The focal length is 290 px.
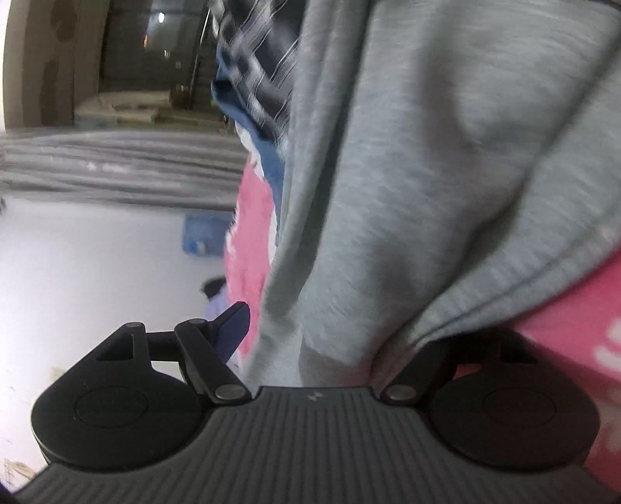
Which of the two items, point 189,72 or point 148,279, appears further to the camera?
point 189,72

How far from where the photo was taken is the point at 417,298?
0.09 meters

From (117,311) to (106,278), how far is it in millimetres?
270

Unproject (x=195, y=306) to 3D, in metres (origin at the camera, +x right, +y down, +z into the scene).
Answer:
(-0.733, 0.314, 1.610)

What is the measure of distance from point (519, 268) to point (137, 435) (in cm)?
9.8

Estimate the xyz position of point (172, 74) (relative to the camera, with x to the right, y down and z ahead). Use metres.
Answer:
(-1.596, -1.987, 2.430)

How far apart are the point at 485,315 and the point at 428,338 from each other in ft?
0.07

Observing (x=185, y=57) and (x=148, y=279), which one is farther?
(x=185, y=57)

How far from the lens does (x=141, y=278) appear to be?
1.57 metres

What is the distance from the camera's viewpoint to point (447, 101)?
6.8cm

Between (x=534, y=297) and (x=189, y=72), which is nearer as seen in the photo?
(x=534, y=297)

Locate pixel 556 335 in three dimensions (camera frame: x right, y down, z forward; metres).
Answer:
(0.073, 0.025, 0.062)

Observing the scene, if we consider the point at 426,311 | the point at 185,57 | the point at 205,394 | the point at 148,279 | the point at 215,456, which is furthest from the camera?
the point at 185,57

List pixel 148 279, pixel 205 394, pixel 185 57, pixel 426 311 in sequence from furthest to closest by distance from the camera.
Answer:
1. pixel 185 57
2. pixel 148 279
3. pixel 426 311
4. pixel 205 394

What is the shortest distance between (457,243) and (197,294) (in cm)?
179.7

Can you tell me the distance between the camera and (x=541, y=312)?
0.07m

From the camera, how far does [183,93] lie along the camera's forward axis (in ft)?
8.55

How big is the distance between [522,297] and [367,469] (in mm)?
63

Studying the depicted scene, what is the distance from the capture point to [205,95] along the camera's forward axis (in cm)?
264.5

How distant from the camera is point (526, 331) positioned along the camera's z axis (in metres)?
0.07

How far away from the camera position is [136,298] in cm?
145.8

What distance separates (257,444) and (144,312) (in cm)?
172.0

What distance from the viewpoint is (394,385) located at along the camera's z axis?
0.06 m
